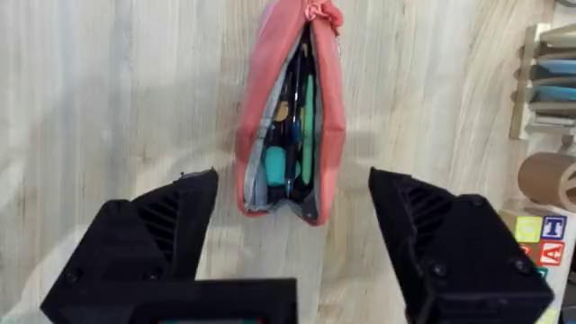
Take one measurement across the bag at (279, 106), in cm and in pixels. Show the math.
True size ≈ 9.0 cm
Edges: (242, 101), (344, 115)
Size in the image = √((344 − 242)² + (115 − 101)²) = 103 px
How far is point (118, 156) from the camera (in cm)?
35.8
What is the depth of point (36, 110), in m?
0.35
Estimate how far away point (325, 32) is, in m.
0.27
